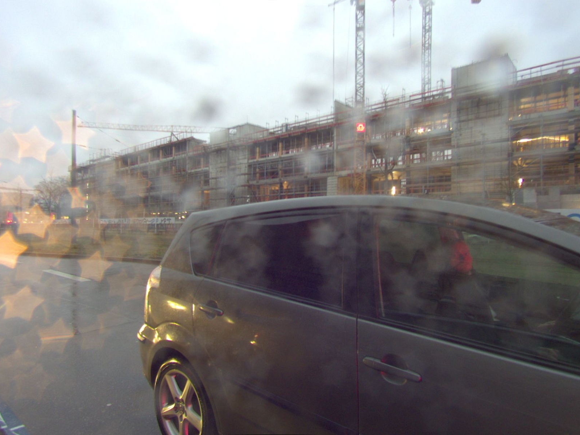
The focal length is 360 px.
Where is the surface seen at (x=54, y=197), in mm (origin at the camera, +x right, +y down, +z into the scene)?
(-19978, -1626, 29736)

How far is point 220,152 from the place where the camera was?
225 feet

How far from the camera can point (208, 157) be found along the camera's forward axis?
7484cm

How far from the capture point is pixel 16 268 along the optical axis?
11327 millimetres

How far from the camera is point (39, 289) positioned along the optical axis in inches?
299

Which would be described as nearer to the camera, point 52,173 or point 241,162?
point 52,173

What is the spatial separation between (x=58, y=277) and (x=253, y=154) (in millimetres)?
59132

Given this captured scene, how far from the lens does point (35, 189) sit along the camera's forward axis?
93.5 feet

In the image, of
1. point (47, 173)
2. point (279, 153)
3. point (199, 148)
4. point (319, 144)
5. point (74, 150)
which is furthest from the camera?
point (199, 148)

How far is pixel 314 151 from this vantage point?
183 ft

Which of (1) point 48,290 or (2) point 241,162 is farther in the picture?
(2) point 241,162

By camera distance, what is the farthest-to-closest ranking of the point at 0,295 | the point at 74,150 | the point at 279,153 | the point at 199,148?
the point at 199,148, the point at 279,153, the point at 74,150, the point at 0,295

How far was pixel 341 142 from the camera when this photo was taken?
5470 cm

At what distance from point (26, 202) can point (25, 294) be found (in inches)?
1443

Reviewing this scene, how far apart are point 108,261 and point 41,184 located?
70.1 feet

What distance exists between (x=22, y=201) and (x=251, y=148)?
124ft

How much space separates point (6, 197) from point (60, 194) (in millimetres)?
10066

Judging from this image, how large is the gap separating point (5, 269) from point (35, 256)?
14.3ft

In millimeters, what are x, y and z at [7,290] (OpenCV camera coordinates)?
(-6123, 1538, 7586)

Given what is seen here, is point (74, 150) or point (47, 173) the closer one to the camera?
point (74, 150)

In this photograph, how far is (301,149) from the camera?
63.6m

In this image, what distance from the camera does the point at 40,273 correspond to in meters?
9.89

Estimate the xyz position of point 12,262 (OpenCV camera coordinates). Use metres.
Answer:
(-10.27, 1.62, 12.92)
